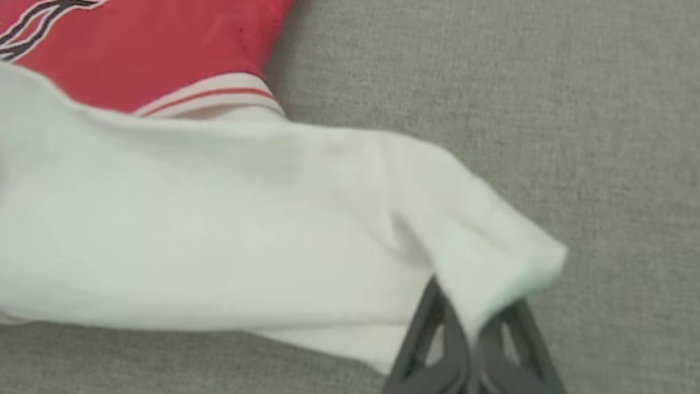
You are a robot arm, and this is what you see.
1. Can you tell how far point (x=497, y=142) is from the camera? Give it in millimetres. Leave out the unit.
202
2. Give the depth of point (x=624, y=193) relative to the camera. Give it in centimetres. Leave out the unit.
18.3
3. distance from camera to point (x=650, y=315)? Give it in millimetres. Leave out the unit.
158
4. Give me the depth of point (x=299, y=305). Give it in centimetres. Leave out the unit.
13.8
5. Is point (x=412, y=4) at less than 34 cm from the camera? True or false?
True
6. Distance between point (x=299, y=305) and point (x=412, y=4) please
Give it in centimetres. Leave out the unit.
15.6
